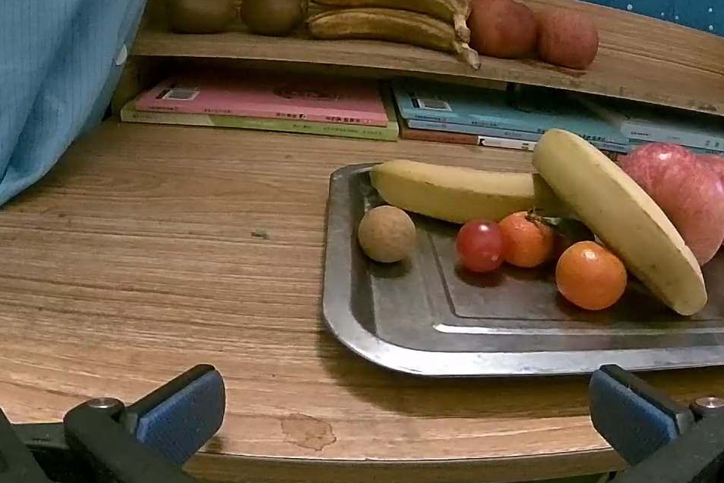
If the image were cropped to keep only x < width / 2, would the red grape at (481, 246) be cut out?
yes

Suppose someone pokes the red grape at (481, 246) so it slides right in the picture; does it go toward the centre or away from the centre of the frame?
away from the centre

